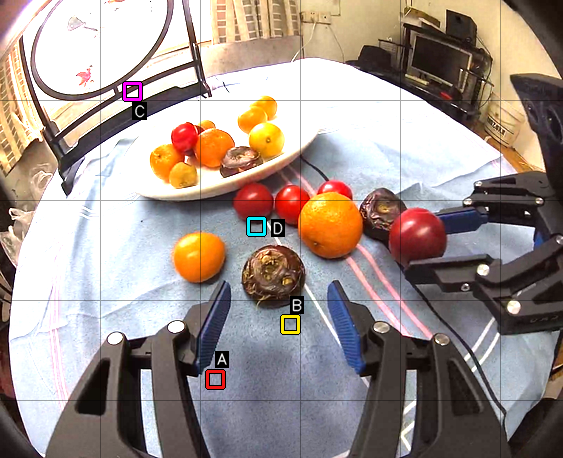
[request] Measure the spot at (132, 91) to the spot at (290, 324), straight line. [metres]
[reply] Measured point to point, the spot at (132, 91) and the spot at (290, 324) are 0.453m apart.
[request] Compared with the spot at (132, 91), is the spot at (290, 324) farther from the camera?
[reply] Nope
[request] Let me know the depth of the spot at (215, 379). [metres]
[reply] Seen from the camera, the spot at (215, 379) lies at a depth of 0.107m.
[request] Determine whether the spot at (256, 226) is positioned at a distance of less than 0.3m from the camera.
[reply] Yep
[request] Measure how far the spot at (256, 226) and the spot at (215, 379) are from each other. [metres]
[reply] The vector from the spot at (256, 226) to the spot at (215, 379) has a length of 0.121m.
